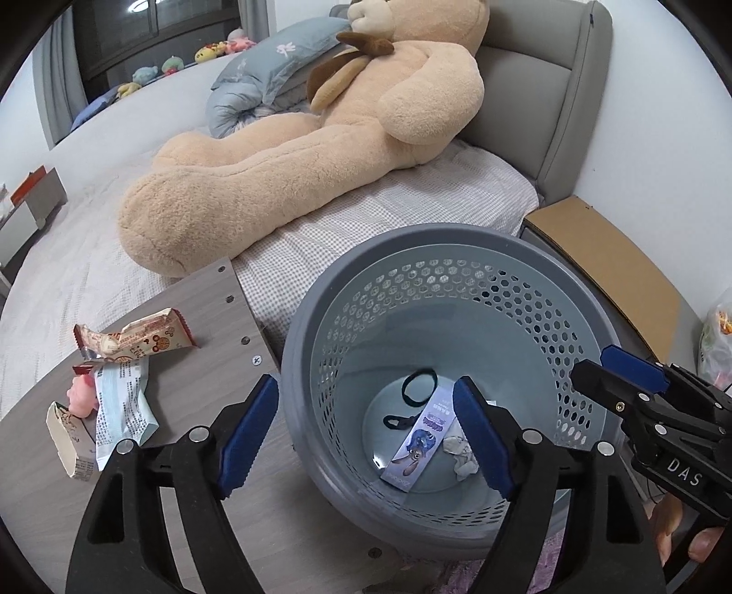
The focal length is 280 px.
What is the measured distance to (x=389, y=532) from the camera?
0.348 ft

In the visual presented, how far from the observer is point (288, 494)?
14.1 cm

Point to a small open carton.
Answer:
(69, 439)

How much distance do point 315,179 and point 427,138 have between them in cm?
20.4

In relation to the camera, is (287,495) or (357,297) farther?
(357,297)

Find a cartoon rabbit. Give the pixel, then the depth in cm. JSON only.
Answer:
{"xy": [419, 446], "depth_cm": 33.0}

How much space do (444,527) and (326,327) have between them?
0.535 ft

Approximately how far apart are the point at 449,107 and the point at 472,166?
276 mm

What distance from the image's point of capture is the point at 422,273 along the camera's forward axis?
0.279 metres

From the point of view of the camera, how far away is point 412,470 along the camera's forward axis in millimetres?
315

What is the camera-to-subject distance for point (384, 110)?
1.287 ft

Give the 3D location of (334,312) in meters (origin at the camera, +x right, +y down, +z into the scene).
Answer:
(-0.026, 0.005, 0.221)

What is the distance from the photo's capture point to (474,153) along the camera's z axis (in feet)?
2.209

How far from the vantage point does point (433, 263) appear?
0.272 m

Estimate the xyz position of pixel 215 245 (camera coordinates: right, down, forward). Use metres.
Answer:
(-0.209, -0.084, 0.341)

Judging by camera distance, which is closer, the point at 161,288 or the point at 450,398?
the point at 450,398

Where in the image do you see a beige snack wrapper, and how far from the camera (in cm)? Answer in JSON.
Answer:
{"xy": [142, 338], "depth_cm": 16.2}

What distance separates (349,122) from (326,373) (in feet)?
1.778

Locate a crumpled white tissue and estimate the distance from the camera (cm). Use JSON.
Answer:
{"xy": [460, 455], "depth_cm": 32.4}

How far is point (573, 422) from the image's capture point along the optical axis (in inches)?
7.22

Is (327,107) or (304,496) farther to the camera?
(327,107)

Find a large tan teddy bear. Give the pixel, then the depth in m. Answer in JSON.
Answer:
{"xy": [320, 137], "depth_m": 0.448}

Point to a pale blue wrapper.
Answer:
[121, 411]
